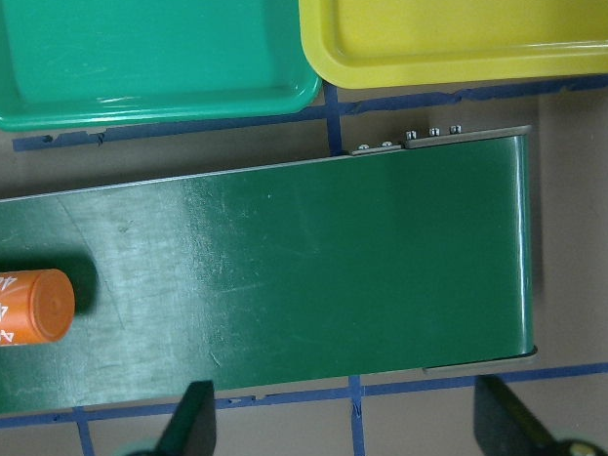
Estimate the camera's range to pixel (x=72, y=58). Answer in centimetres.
33.6 cm
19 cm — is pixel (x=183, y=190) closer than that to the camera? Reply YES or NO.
NO
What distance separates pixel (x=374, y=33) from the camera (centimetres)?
32.9 cm
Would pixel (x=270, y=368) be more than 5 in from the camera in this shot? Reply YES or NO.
YES
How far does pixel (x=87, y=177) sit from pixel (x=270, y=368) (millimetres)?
205 mm
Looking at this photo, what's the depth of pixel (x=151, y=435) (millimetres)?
408 mm
